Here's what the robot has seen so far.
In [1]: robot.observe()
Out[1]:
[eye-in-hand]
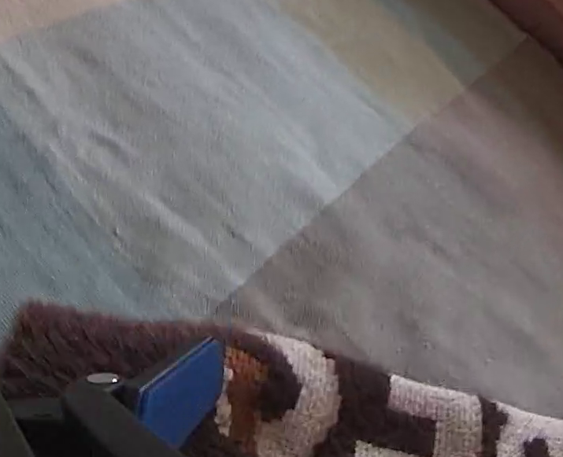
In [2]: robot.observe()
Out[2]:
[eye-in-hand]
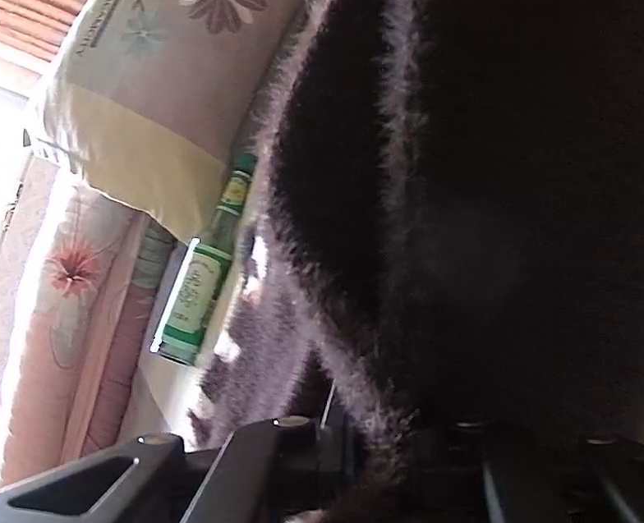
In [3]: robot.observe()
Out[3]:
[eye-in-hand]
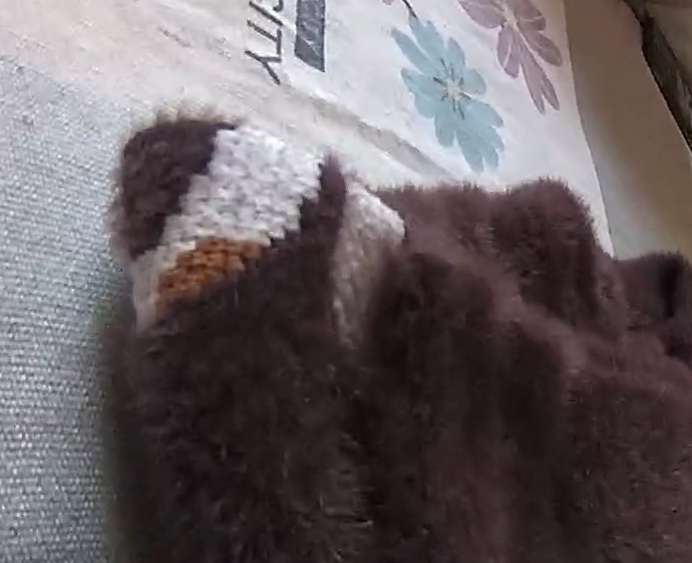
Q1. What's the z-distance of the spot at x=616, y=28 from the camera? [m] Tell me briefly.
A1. 0.598 m from the camera.

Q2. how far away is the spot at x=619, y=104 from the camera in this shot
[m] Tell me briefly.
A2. Approximately 0.530 m.

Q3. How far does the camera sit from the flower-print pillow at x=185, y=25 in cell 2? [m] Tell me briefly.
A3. Looks like 0.696 m.

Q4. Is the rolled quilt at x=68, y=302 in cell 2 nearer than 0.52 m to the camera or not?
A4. no

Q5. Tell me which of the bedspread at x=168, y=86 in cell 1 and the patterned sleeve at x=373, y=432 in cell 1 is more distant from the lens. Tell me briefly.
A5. The bedspread is the farther one.

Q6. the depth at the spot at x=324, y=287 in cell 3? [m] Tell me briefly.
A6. Looks like 0.148 m.

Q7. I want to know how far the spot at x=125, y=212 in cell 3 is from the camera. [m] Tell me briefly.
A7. Depth: 0.139 m.

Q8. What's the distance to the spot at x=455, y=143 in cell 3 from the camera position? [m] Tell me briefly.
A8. I'd estimate 0.309 m.

